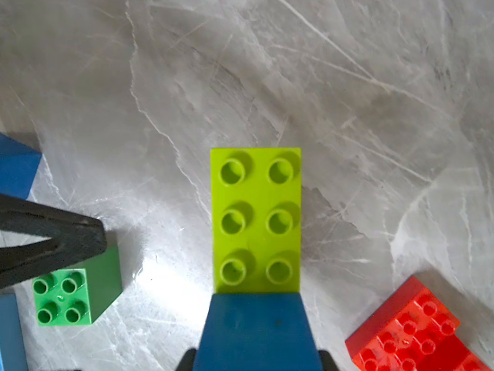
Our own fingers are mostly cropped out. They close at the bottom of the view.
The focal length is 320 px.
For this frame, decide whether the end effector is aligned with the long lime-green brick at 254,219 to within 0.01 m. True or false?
false
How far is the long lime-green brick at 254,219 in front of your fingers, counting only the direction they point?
1.3 in
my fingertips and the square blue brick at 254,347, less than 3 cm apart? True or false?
true
